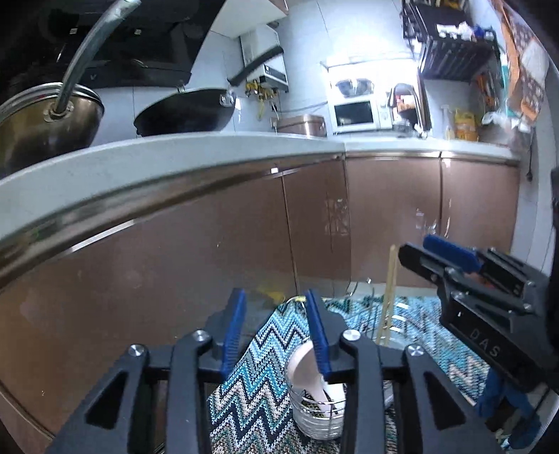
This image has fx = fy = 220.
(1) From where the camera sits, does the utensil holder at (315, 421) lie nearer than the spot at pixel (257, 254)? (yes/no)
Solution: yes
(2) If you stretched a string from the spot at pixel (320, 128) straight to the utensil holder at (315, 421), how long would it be, in millimetres?
Solution: roughly 1389 millimeters
(3) Q: distance between the white spoon at (302, 367) and the blue zigzag-patterned cloth at (250, 389), in millimetres?
Solution: 164 millimeters or so.
(4) Of the white spoon at (302, 367) and the blue zigzag-patterned cloth at (250, 389), which one is farther from the camera?
Solution: The blue zigzag-patterned cloth, by depth.
